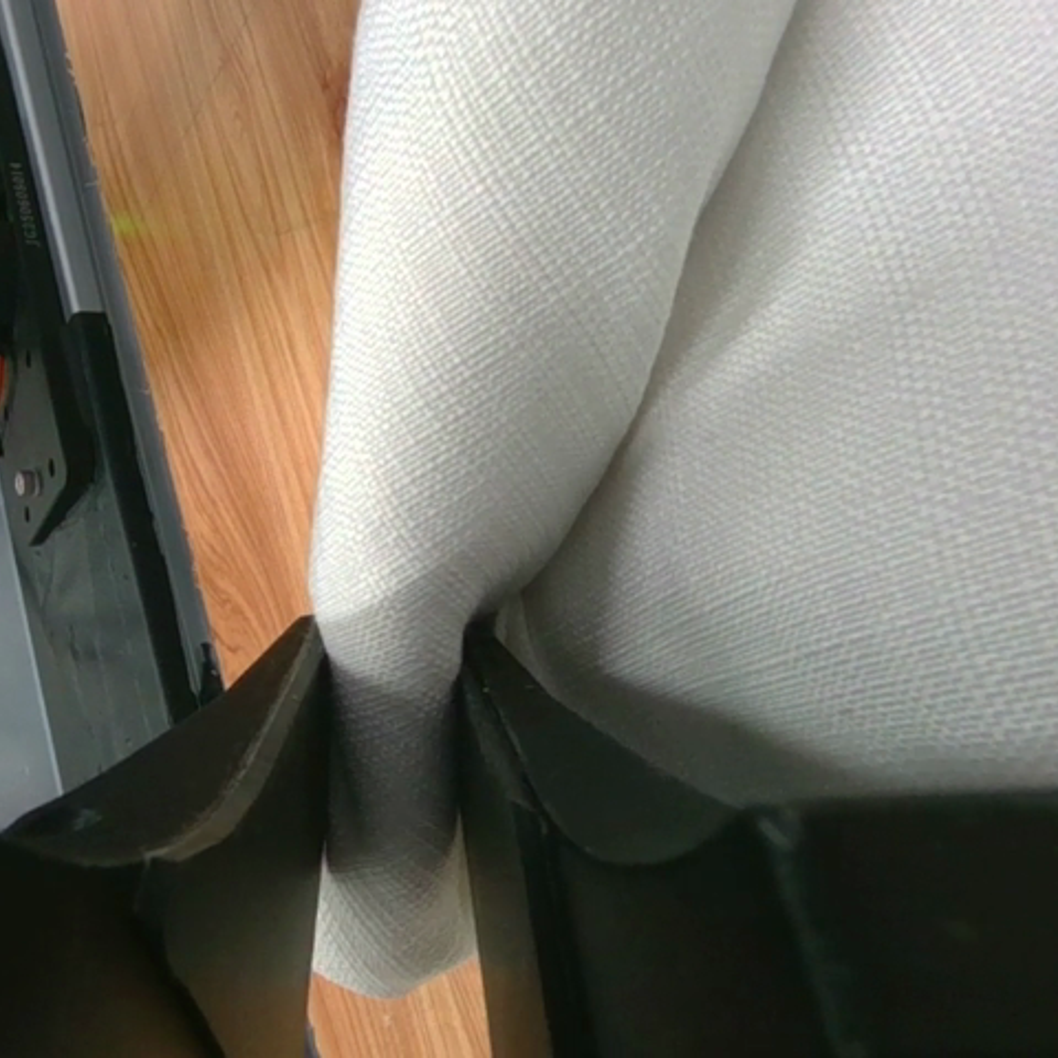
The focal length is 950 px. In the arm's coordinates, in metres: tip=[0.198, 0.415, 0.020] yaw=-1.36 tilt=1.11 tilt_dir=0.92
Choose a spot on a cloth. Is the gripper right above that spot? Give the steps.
Cloth: at (393, 684)
Going straight down, the gripper lands at: (458, 624)
Error right in the picture ≈ 0.021 m (as if seen from straight overhead; perspective puts the point's pixel left of the landing spot)
Error up in the picture ≈ 0.001 m
Picture right, in the arm's axes = (cos(yaw), sin(yaw)) = (cos(-1.36), sin(-1.36)) = (0.209, -0.978)
Picture up, in the arm's axes = (-sin(yaw), cos(yaw)) = (0.978, 0.209)
Move = error right × picture right + error up × picture up = 0.021 × (0.209, -0.978) + 0.001 × (0.978, 0.209) = (0.005, -0.020) m
New position = tip + move = (0.198, 0.415) + (0.005, -0.020) = (0.203, 0.395) m
Distance to move = √(0.005² + (-0.020)²) = 0.021 m
Lined up (within 0.02 m)? 0.021 ≥ 0.02, so no
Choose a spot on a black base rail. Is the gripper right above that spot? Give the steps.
Black base rail: at (87, 417)
Going straight down, the gripper lands at: (458, 624)
Error right in the picture ≈ -0.187 m
Error up in the picture ≈ 0.031 m
Picture right, in the arm's axes = (cos(yaw), sin(yaw)) = (cos(-1.36), sin(-1.36)) = (0.209, -0.978)
Picture up, in the arm's axes = (-sin(yaw), cos(yaw)) = (0.978, 0.209)
Move = error right × picture right + error up × picture up = -0.187 × (0.209, -0.978) + 0.031 × (0.978, 0.209) = (-0.009, 0.189) m
New position = tip + move = (0.198, 0.415) + (-0.009, 0.189) = (0.189, 0.604) m
Distance to move = √((-0.009)² + 0.189²) = 0.189 m
Lined up (within 0.02 m)? 0.189 ≥ 0.02, so no
